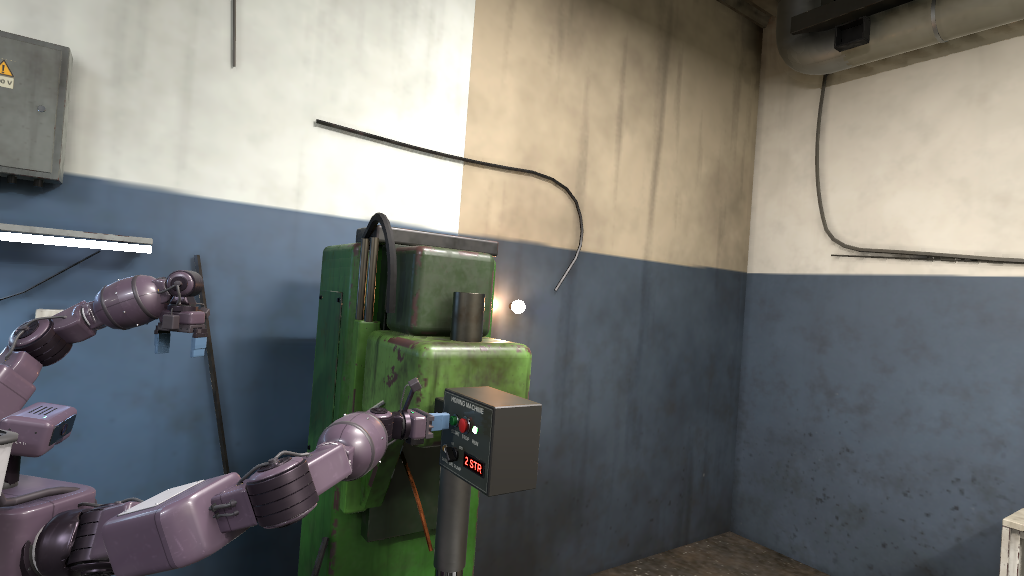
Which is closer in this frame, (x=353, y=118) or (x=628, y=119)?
(x=353, y=118)

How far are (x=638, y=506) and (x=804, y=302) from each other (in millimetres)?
1941

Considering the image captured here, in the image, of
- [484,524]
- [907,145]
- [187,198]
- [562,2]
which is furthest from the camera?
[907,145]

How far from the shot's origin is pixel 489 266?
184.9cm

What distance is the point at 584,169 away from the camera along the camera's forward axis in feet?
11.301

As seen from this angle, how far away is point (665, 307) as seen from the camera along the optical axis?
3919 mm

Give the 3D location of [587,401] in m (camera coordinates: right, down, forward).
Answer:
(0.486, 0.730, 3.516)

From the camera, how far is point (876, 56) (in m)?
3.581

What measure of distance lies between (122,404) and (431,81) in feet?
6.579

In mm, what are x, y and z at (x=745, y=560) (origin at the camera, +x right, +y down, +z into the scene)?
(1684, 1966, 3944)

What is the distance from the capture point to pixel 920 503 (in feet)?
11.181

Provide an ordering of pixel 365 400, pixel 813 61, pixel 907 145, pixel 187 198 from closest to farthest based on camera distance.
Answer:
pixel 365 400 < pixel 187 198 < pixel 907 145 < pixel 813 61

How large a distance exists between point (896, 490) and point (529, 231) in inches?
114.02

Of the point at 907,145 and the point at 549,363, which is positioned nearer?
the point at 549,363

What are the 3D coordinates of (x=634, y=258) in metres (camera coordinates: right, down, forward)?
(0.834, -0.201, 3.724)

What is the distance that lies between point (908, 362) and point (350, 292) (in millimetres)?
3531

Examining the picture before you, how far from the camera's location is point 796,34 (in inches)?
154.44

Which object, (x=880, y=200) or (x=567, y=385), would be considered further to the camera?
(x=880, y=200)

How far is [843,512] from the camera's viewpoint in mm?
3765

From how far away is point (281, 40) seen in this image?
2.415m

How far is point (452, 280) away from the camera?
177.0 cm

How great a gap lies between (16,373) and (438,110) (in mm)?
2099

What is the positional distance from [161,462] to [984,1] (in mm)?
4731
